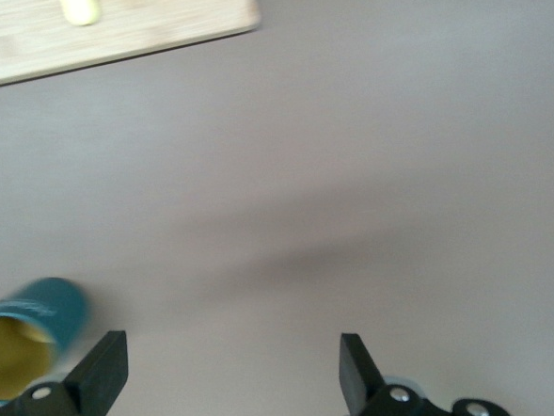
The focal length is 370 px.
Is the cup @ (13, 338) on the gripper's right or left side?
Should be left.
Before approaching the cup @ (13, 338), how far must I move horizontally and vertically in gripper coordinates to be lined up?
Go 22.2 cm left and 8.3 cm down.
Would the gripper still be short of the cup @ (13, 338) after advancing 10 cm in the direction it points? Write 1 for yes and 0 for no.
1
